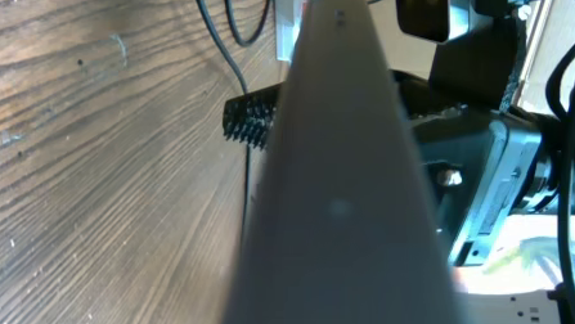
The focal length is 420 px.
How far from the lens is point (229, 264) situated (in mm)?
441

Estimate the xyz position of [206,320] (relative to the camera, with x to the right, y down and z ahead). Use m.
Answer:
(-0.077, 0.151, 0.390)

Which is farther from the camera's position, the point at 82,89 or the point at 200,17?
the point at 200,17

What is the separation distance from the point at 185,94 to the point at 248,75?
149 mm

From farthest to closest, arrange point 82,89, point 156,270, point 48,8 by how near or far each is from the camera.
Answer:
point 156,270
point 82,89
point 48,8

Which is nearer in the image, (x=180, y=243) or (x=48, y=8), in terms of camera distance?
(x=48, y=8)

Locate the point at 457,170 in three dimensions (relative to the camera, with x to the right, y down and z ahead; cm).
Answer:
(6.0, 0.3, 14.4)

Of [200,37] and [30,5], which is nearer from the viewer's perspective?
[30,5]

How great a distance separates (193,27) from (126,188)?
12.7 centimetres

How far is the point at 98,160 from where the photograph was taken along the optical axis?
207 millimetres

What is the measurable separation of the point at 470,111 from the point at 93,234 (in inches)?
7.11

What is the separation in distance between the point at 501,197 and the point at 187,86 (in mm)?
217

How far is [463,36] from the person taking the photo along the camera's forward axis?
0.177 meters

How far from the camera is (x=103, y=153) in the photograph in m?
0.210

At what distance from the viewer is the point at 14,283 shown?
0.161 metres

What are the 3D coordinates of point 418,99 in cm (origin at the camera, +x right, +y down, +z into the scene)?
(5.9, -2.8, 18.8)

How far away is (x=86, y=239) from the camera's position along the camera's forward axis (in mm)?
203

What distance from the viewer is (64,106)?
0.181 metres

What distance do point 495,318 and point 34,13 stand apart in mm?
467

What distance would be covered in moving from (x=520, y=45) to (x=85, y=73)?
0.610 feet

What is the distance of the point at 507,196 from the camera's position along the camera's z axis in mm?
157

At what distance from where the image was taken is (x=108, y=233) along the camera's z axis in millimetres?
221

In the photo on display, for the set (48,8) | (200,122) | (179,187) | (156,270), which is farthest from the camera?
(200,122)
